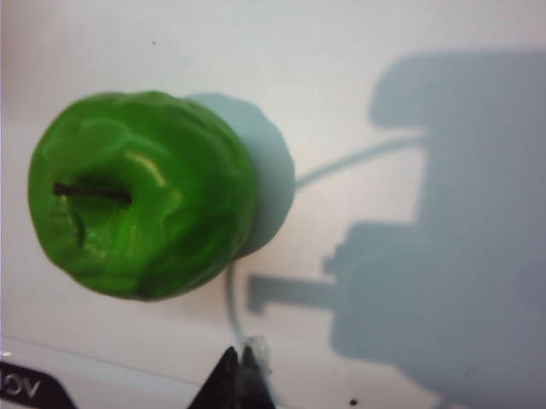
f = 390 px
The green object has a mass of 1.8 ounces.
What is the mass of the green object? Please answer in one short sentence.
The mass of the green object is 1.8 ounces.
Which of the two, the spot at (162, 387) or the green apple at (141, 194), is further from the camera? Reply in plain English.
The spot at (162, 387), I'd say.
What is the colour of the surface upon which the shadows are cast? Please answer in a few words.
White or off-white
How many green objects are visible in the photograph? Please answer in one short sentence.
There is one green object visible.
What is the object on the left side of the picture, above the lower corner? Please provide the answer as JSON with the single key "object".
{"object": "apple"}
